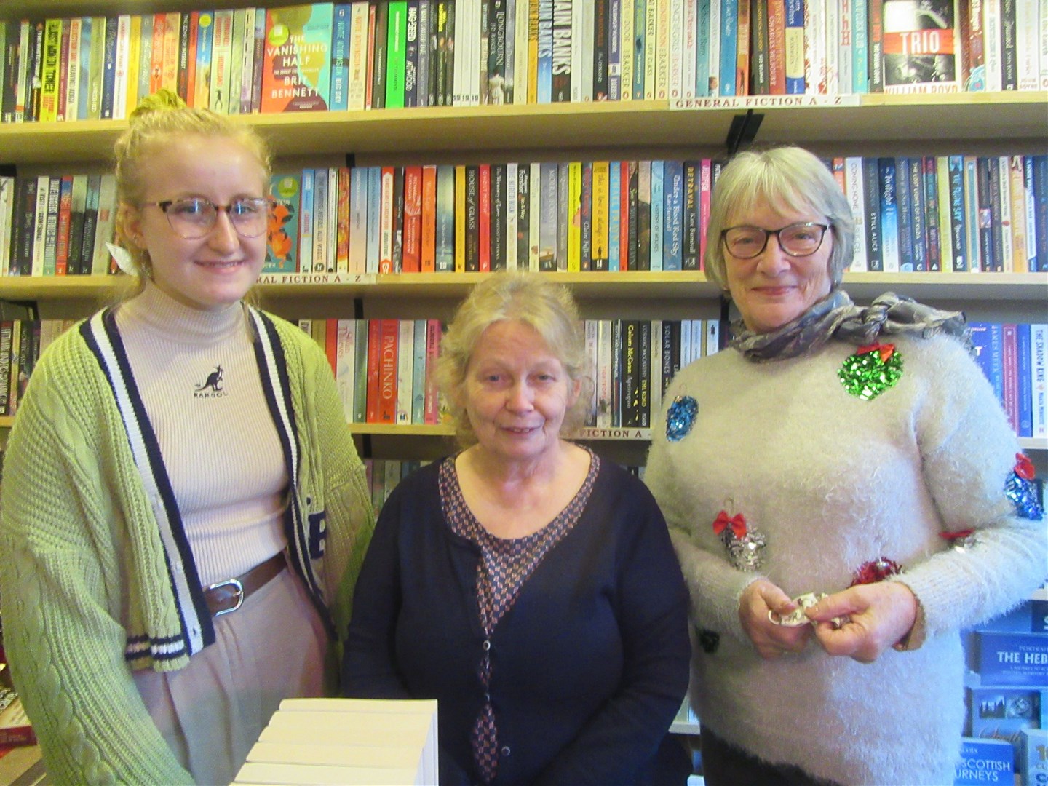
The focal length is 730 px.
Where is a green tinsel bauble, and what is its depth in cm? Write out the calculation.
Position in the image: (870, 373)
Endpoints: (840, 383), (902, 364)
Size in the image = √((902 − 840)² + (383 − 364)²) = 65 px
True size ≈ 7.1 cm
Depth = focal length × true size ÷ size in the image = 730 × 7.1 ÷ 65 = 79.7 cm
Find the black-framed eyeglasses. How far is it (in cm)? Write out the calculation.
Position in the image: (207, 216)
Endpoints: (145, 204), (268, 217)
Size in the image = √((268 − 145)² + (217 − 204)²) = 124 px
True size ≈ 13.8 cm
Depth = focal length × true size ÷ size in the image = 730 × 13.8 ÷ 124 = 81.2 cm
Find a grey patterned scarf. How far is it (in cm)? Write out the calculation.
Position in the image: (848, 325)
Endpoints: (728, 344), (963, 314)
Size in the image = √((963 − 728)² + (344 − 314)²) = 237 px
True size ≈ 27.0 cm
Depth = focal length × true size ÷ size in the image = 730 × 27.0 ÷ 237 = 83.2 cm
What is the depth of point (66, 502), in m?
0.75
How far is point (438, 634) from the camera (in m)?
0.80
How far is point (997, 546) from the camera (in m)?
0.77
